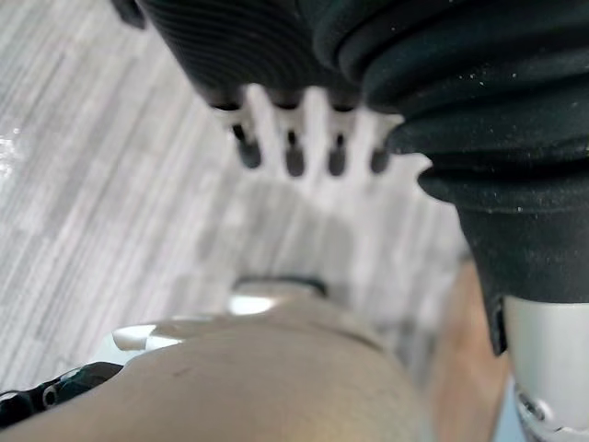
Input: What's the straight distance from point (36, 104) over to point (56, 66) in cm? Format: JSON
Output: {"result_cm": 8.5}
Input: What's the straight distance from point (238, 86) over to point (59, 336) in cm? Format: JSON
Output: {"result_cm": 58.7}
Input: What's the straight distance from point (538, 380) over to point (256, 330) in cm? Format: JSON
Output: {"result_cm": 11.2}
Input: Check if point (538, 380) is closer to camera than point (150, 418). Format: JSON
Output: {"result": true}
Input: Depth check: which is nearer the camera, point (59, 336) or point (256, 330)? Format: JSON
Output: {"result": "point (256, 330)"}
Input: Can you tell me which is farther away, point (56, 66) or point (238, 86)? Format: JSON
Output: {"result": "point (56, 66)"}
